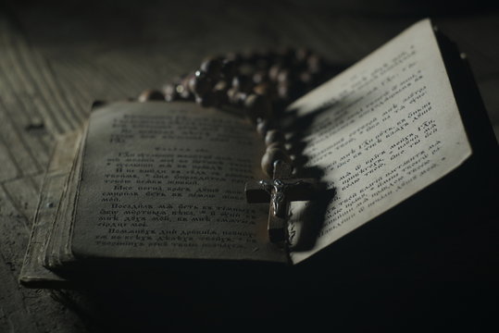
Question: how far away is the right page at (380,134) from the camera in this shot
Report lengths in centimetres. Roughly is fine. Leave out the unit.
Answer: 40

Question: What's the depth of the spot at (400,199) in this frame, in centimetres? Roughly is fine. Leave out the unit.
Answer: 36

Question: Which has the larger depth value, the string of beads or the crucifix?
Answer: string of beads

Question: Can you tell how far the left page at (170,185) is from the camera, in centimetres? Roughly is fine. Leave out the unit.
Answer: 41

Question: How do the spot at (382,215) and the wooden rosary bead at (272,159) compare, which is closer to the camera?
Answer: spot at (382,215)

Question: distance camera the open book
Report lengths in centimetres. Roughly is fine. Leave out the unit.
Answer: 43

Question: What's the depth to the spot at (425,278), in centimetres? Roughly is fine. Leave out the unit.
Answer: 38

